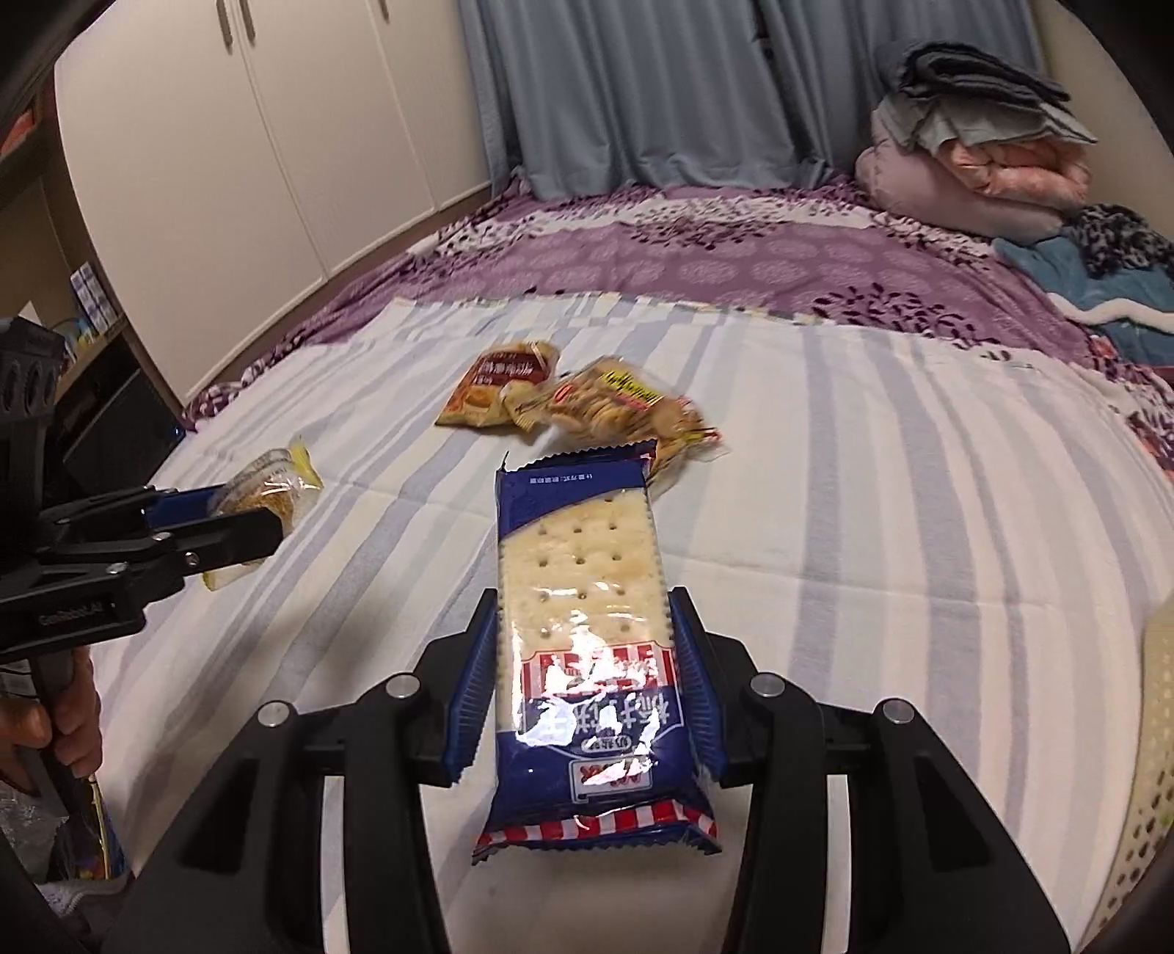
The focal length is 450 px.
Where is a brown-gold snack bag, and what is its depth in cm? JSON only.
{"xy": [475, 405], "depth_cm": 31.7}
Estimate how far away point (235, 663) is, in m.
0.202
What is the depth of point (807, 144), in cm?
87.4
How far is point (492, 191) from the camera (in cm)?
121.7
